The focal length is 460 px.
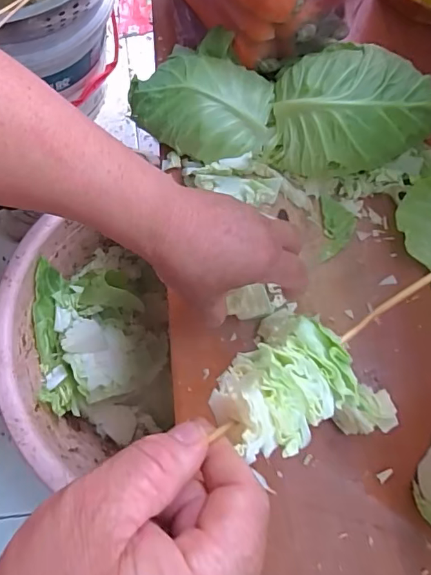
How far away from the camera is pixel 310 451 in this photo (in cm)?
41.7

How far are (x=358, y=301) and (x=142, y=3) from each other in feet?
2.215

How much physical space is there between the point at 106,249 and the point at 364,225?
349 mm

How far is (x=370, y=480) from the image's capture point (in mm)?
417

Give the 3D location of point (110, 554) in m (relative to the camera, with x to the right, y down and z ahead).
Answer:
(-0.037, 0.082, 0.164)

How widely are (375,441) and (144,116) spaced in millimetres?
339

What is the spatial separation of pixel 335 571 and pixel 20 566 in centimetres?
29.4

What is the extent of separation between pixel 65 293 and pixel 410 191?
15.81 inches

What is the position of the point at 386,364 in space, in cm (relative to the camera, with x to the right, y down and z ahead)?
(13.2, 5.3, 43.9)

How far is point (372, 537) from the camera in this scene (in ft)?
1.336

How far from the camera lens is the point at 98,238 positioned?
621mm

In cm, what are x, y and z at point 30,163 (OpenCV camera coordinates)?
(-9.9, -6.7, 22.1)

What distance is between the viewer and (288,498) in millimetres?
410

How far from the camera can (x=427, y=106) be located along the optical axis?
421 millimetres

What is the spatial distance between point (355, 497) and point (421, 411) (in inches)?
3.38

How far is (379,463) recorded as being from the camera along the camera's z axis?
1.377ft

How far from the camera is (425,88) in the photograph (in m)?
0.417

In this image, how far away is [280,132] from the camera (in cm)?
43.2
